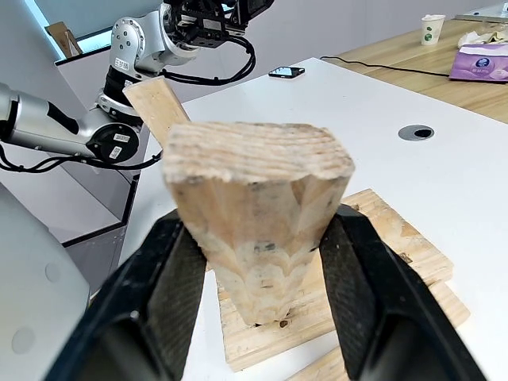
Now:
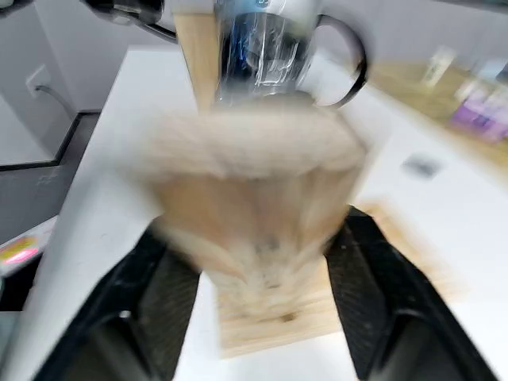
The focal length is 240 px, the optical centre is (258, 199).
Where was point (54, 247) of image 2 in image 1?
hidden
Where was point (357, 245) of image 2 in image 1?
on the gripper
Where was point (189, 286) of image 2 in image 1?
on the gripper
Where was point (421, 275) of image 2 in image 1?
on the gripper
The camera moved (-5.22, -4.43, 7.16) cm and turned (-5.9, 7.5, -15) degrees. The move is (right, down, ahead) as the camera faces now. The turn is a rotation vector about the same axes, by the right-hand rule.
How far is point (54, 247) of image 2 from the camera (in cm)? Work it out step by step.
Match in image 1: hidden, so can't triangulate
Depth by eye ≈ 28.4 cm
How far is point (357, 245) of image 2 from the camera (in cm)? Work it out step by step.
Match in image 1: it moves with the camera, so can't triangulate
Depth by eye ≈ 6.3 cm
